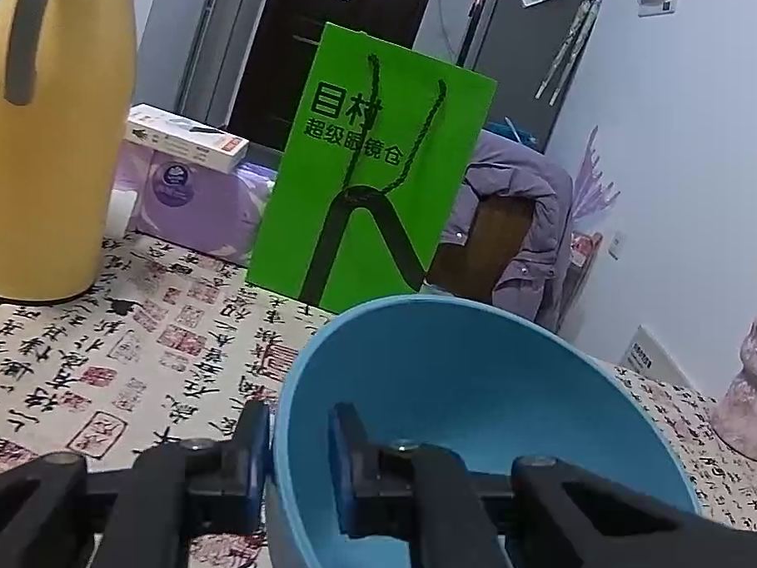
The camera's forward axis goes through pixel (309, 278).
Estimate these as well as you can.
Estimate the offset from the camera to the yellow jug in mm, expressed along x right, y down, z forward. [-182, -123, 408]
